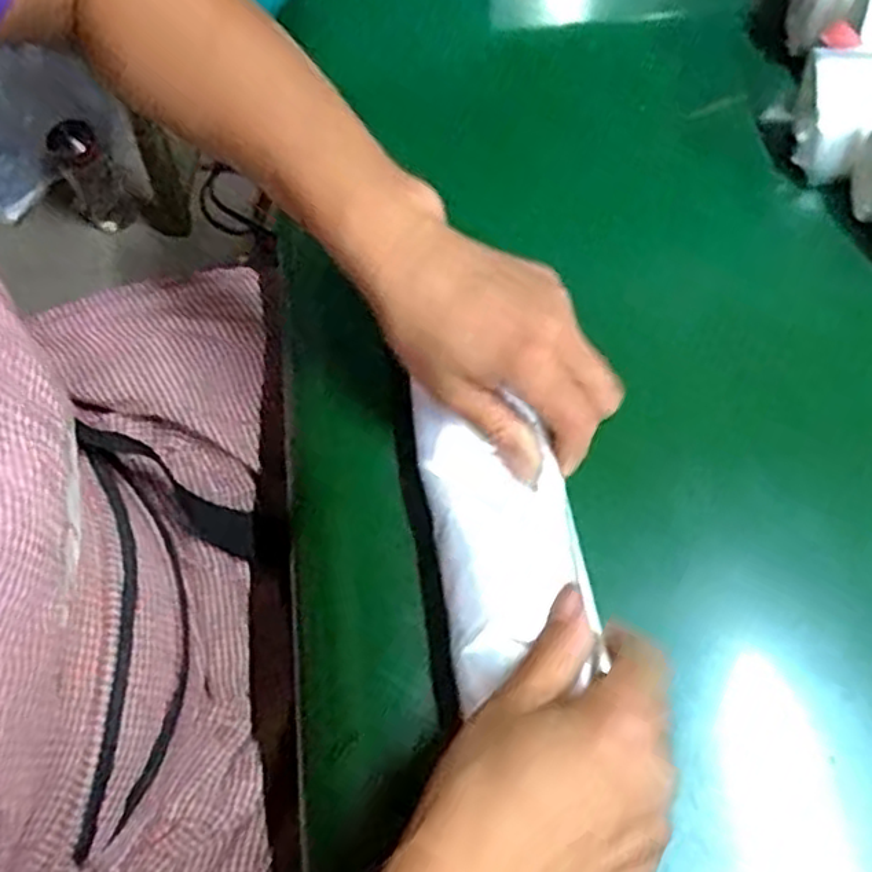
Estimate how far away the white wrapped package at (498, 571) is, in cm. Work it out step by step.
Opposite edges: (411, 382), (474, 714)
Real span ~ 14.3 cm
Span in the image = sqrt((474 - 411)**2 + (714 - 382)**2) = 338 px
Focal length ~ 830 px
Distance from the camera = focal length * real span / span in the image = 830 * 14.3 / 338 = 35.1 cm
